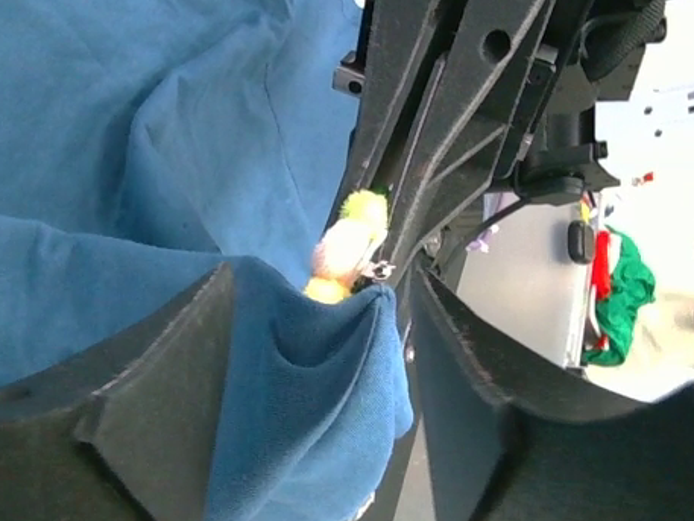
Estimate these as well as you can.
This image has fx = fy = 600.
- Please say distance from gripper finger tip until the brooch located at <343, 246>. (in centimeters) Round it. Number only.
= 1
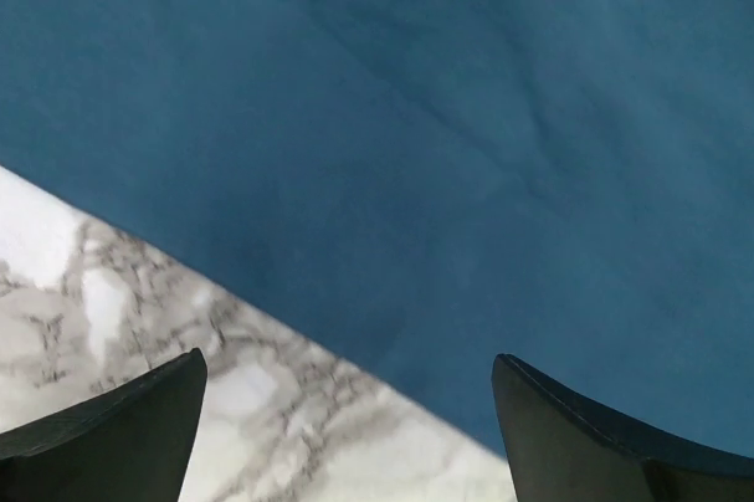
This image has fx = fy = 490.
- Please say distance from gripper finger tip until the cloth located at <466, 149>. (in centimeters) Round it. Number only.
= 9
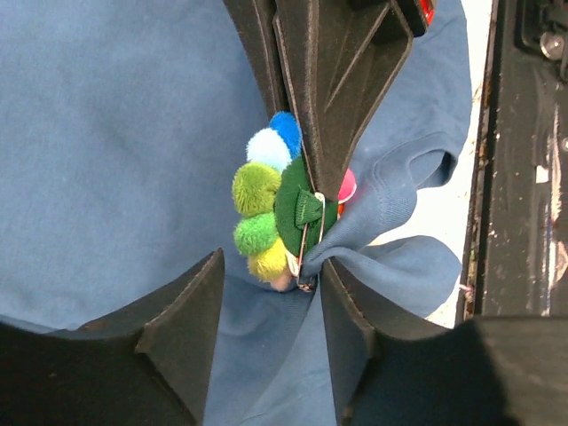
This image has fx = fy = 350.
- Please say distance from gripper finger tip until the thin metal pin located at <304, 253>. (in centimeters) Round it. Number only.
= 2
